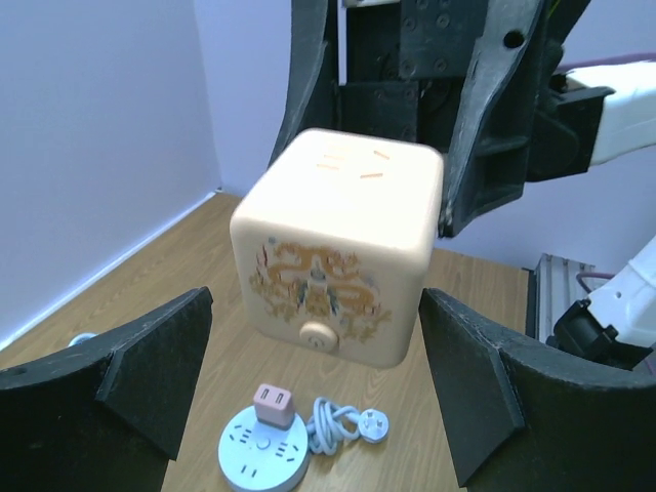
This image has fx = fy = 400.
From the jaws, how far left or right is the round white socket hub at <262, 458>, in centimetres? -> 6.8 centimetres left
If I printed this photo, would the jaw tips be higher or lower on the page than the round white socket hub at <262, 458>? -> higher
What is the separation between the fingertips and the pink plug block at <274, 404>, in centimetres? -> 33.1 centimetres
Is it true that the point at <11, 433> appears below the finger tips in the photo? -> yes
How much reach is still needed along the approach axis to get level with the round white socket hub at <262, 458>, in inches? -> 0.7 inches
